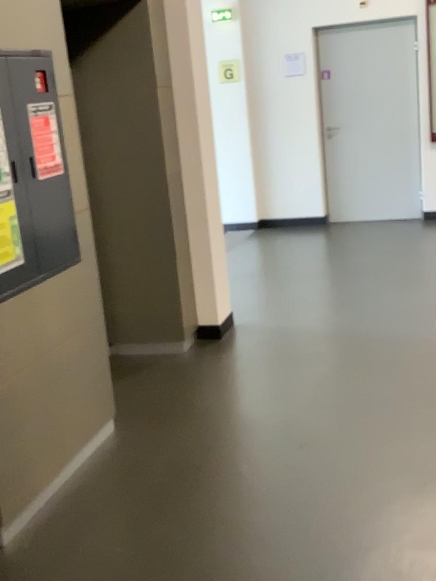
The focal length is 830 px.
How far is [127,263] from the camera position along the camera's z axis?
496 cm

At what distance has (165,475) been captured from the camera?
3.50m

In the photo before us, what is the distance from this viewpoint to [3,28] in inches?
122

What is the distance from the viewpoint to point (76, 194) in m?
3.73

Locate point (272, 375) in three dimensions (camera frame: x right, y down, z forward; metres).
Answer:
(0.30, 0.46, 4.53)

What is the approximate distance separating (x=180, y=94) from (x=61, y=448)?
2.32 metres

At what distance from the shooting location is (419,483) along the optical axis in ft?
10.6

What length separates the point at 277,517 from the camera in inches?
121

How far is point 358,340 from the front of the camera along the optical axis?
4933 millimetres

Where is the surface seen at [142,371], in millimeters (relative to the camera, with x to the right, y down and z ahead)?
(-436, 466, 4791)

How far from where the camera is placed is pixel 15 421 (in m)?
3.15

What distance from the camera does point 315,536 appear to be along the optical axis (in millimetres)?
2918

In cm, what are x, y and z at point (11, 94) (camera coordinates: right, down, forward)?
(-79, -75, 316)
